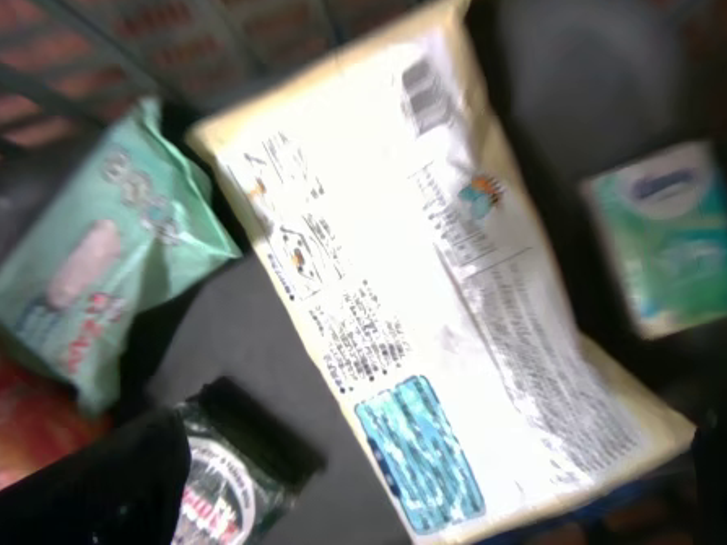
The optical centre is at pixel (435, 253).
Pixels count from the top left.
**Find the displacement vector from the gripper fingertips to the green wipes pack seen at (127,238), in centimetres, with components along the camera axes, x right, y down, z forward.**
(-11.8, -3.9, 10.6)

**Output the position of the barcode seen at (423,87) minus the position of the fingertips, along camera axes x right, y down, z forward, in centimetres.**
(-0.4, -9.5, 10.0)

